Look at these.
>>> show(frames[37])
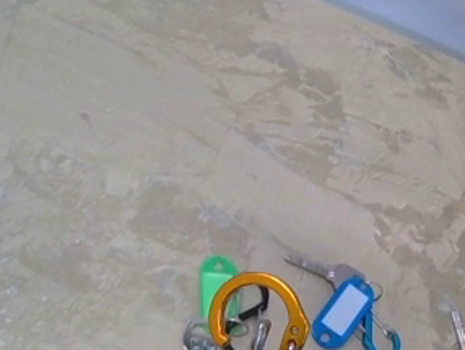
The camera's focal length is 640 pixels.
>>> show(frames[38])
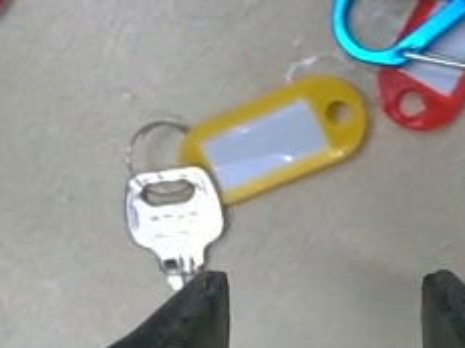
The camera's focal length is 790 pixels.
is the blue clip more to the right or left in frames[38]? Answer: right
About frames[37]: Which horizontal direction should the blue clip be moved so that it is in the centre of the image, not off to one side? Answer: left
